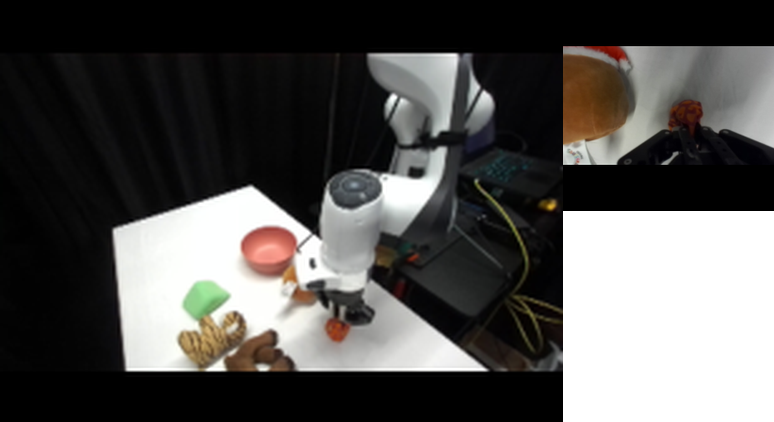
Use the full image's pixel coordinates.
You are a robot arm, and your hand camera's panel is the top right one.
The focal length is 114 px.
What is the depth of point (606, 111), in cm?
11.6
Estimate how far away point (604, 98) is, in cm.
11.4
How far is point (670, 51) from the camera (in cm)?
16.1
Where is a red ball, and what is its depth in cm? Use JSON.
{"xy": [686, 112], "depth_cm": 14.3}
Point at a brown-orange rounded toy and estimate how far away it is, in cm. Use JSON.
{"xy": [591, 99], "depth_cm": 10.6}
